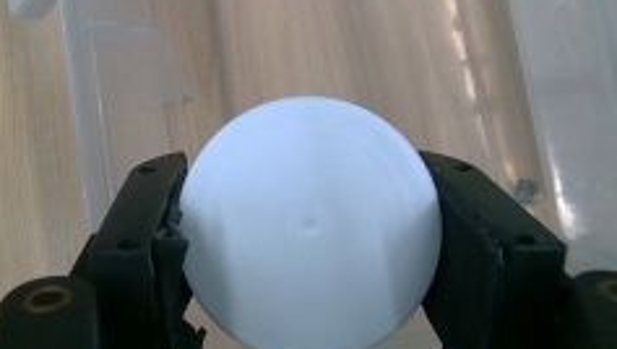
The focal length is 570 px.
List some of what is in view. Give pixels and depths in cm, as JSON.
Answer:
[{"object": "ball", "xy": [313, 227], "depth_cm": 8.4}]

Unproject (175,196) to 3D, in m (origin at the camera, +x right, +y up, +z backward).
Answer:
(-0.022, -0.004, -0.091)

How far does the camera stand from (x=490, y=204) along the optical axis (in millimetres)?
83

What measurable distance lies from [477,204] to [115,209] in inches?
2.04

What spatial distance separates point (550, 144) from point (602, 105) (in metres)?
0.029

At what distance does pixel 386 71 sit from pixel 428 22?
0.029 m

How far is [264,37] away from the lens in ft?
0.817

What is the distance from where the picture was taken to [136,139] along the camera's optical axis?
0.794ft

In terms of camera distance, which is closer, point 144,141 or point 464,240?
point 464,240

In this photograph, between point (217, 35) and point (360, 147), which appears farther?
point (217, 35)

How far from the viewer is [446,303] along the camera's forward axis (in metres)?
0.086

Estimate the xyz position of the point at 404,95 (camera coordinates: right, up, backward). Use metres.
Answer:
(0.041, 0.035, -0.251)

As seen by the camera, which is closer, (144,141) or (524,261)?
(524,261)

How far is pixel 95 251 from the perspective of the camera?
0.227 feet

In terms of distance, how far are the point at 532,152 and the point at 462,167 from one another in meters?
0.172

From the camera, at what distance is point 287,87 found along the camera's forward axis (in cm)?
24.8

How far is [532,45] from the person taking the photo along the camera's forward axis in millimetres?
257

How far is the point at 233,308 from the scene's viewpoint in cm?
8.4
